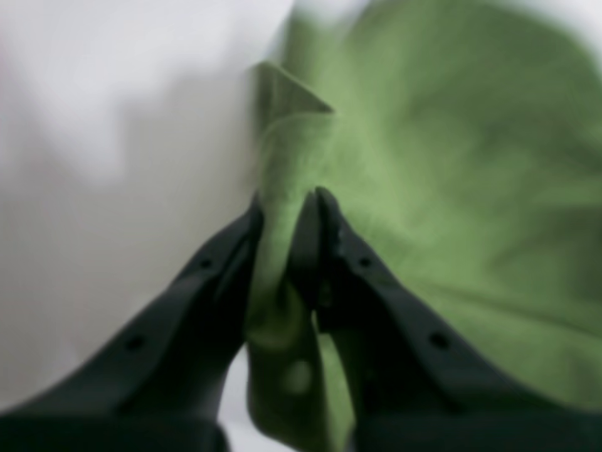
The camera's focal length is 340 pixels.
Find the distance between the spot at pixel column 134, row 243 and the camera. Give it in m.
0.193
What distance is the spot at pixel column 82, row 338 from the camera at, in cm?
18.1
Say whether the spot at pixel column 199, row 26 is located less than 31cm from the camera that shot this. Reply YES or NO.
YES
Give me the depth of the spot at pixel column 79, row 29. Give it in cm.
20.2
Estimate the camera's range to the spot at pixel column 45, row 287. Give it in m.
0.186
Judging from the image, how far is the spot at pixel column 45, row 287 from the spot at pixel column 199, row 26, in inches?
7.1
